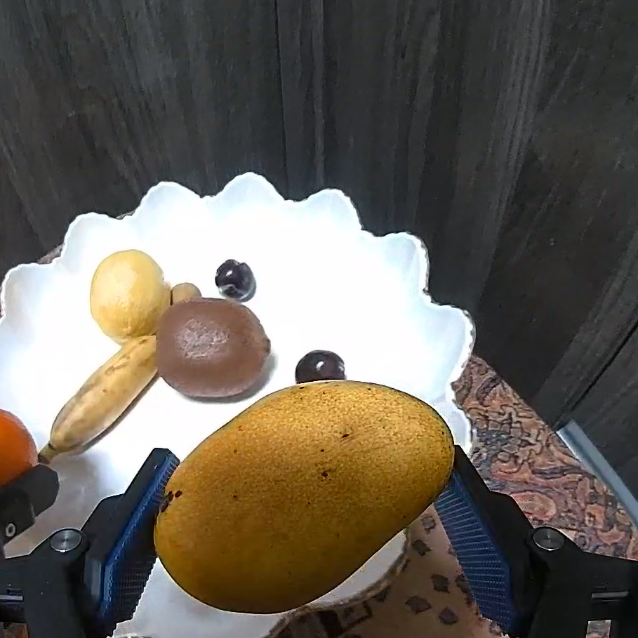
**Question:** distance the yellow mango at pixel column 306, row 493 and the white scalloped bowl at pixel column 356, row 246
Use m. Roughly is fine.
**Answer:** About 0.20 m.

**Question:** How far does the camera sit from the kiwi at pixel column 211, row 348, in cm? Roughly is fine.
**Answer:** About 22 cm.

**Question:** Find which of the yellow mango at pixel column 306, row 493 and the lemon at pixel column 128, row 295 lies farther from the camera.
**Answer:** The lemon.

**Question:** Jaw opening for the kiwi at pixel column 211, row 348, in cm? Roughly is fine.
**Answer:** About 6 cm.

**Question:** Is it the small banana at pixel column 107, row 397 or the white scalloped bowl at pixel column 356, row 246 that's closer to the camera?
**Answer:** The small banana.

